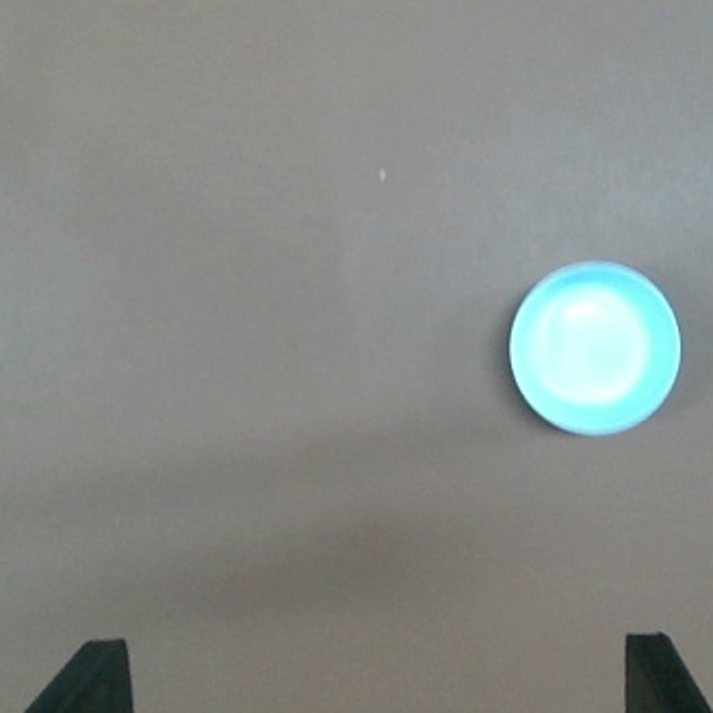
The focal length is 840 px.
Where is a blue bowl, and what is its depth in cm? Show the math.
Position in the image: (594, 330)
Edges: (594, 263), (594, 434)
Apparent span = 434 − 263 = 171 px
Real span ≈ 12.6 cm
Depth = focal length × real span ÷ apparent span = 840 × 12.6 ÷ 171 = 61.9 cm
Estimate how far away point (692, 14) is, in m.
0.621
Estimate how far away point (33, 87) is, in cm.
65.6
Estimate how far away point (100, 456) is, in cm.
66.9
